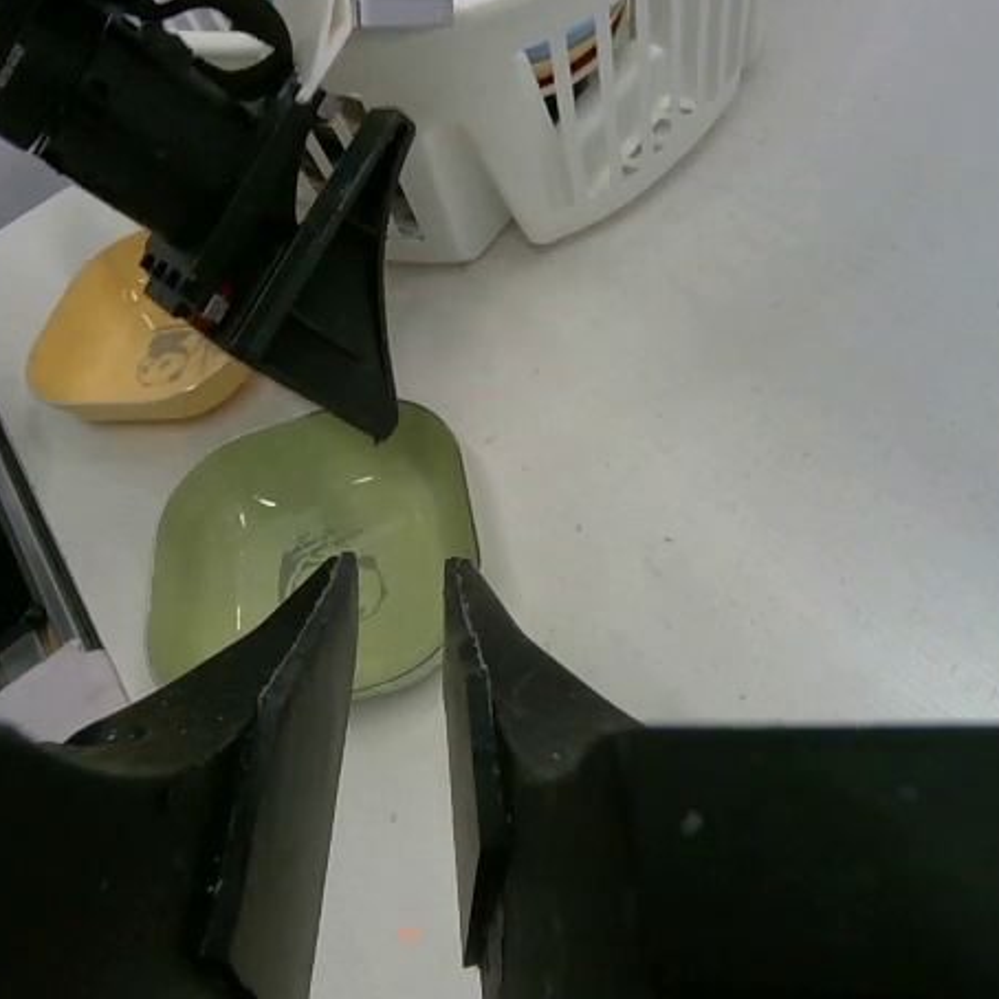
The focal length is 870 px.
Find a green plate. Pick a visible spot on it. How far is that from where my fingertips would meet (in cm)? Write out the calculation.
Where the fingertips would meet: at (397, 580), depth ≈ 14.9 cm
Green plate: at (293, 493), depth ≈ 41.2 cm
Ahead = object depth − fingertip depth = 41.2 − 14.9 = 26.3 cm
Right of the fingertips ≈ -6.1 cm
Down from the fingertips ≈ -1.2 cm
Total distance = √(ahead² + right² + down²) = √(26.3² + (-6.1)² + (-1.2)²) = 27.0 cm
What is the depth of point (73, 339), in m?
0.510
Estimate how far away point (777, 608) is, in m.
0.326
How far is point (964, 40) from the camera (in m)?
0.480
